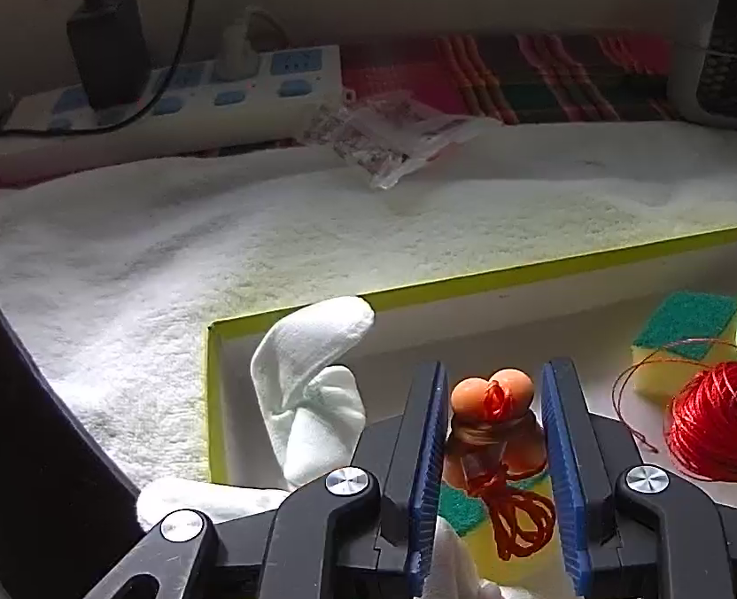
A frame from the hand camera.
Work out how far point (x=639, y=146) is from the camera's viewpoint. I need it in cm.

about 30.2 cm

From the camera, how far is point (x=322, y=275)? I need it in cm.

about 23.7 cm

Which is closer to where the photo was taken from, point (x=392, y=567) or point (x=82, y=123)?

point (x=392, y=567)

